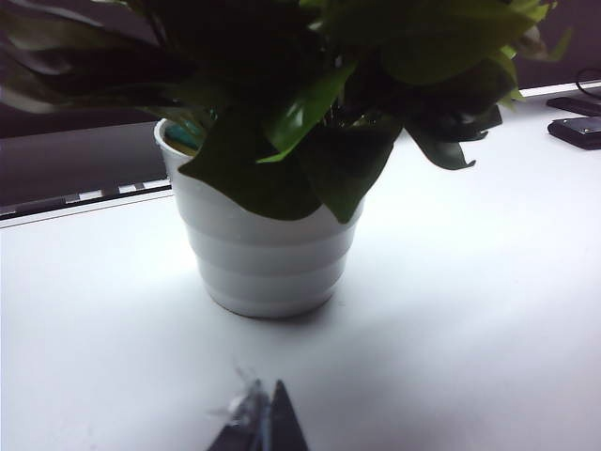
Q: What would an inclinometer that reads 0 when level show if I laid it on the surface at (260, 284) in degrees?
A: 81°
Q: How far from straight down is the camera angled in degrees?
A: 60°
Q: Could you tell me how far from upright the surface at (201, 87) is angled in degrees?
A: 17°
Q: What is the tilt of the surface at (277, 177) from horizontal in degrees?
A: 68°
